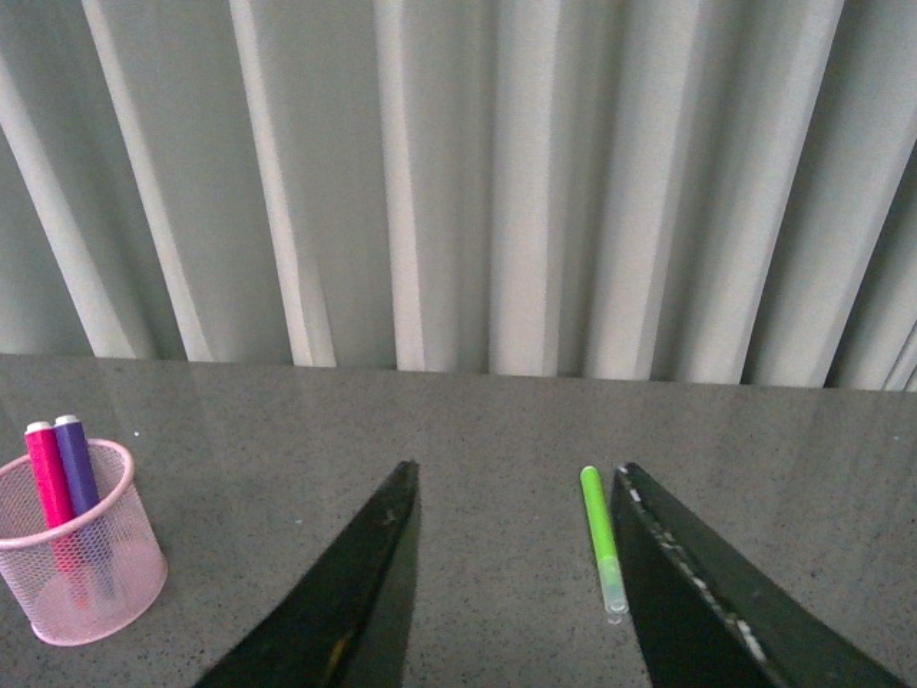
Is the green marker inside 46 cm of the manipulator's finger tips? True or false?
true

